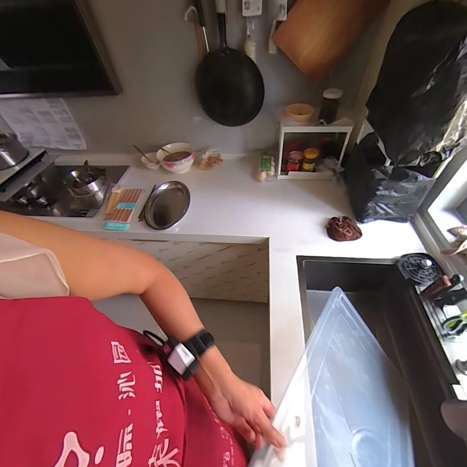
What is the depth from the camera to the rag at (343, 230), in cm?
91.9
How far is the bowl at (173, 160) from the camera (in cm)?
125.5
